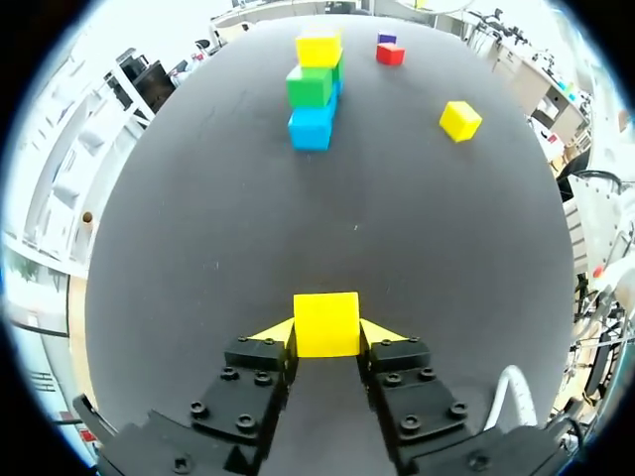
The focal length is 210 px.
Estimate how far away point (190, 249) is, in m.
0.15
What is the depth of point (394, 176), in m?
0.16
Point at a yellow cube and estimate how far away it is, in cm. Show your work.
Location: (327, 317)
Edges: (294, 327), (359, 323)
Size in the image = √((359 − 294)² + (327 − 323)²) = 65 px
Physical size ≈ 3.2 cm
Distance = focal length × physical size ÷ size in the image = 210 × 3.2 ÷ 65 = 10.3 cm
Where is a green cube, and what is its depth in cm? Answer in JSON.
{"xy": [310, 84], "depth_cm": 12.3}
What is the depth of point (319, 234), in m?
0.15
